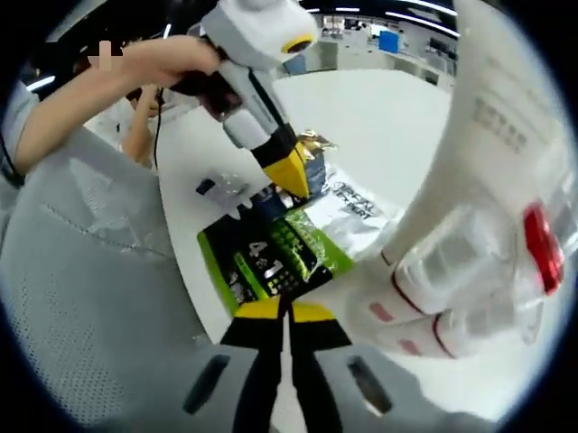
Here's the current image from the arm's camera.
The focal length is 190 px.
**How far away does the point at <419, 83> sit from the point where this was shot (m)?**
0.523 meters

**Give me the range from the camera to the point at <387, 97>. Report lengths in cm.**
35.8 centimeters

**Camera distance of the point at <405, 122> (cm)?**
28.2 centimeters

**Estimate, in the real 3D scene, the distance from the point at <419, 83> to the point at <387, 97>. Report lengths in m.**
0.465 meters

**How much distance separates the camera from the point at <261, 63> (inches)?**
4.5 inches

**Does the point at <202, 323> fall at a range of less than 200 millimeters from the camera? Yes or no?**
Yes

